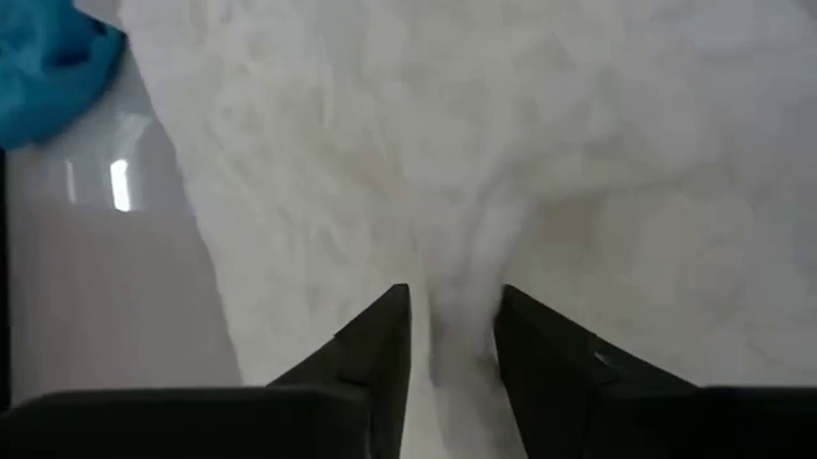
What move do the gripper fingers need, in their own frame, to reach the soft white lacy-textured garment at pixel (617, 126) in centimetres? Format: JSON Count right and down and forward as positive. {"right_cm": 5.2, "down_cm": -4.3, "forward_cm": 3.1}
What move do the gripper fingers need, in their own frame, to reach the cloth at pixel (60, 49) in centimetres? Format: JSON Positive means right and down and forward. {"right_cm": -25.7, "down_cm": -7.9, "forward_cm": 21.5}
